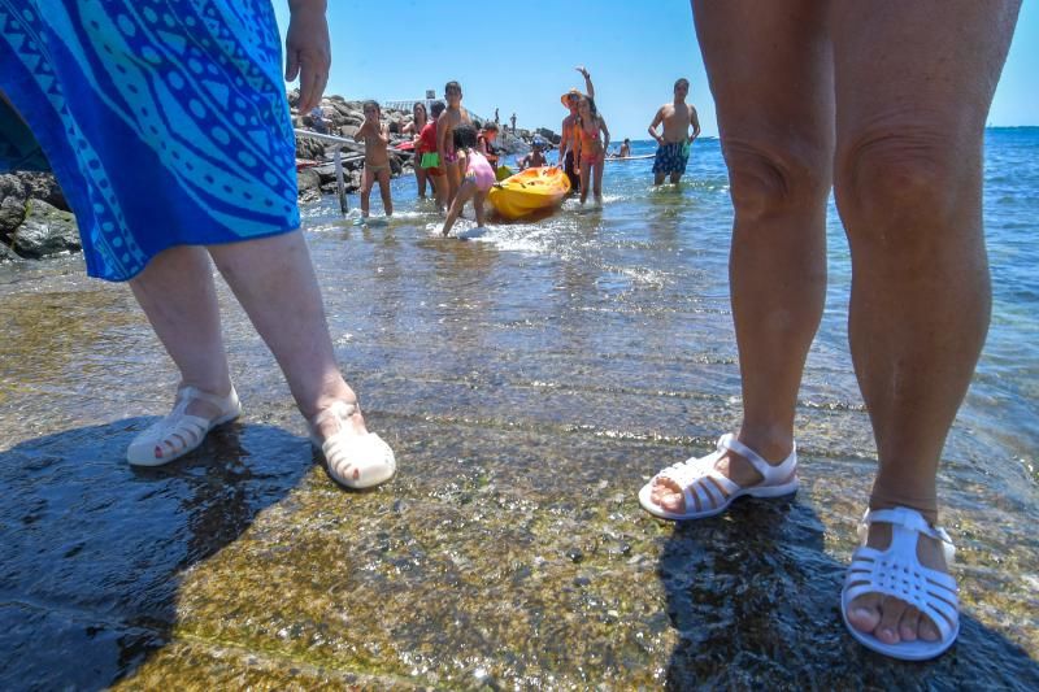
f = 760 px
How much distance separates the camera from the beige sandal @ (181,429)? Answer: 133.2 centimetres
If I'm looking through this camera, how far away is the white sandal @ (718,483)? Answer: 112.8 centimetres
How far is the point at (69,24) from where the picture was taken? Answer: 111.1 centimetres
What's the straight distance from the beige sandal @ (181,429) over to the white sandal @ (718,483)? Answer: 91.0 centimetres
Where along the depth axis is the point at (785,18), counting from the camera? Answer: 98.8 centimetres
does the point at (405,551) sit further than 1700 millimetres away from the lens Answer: No
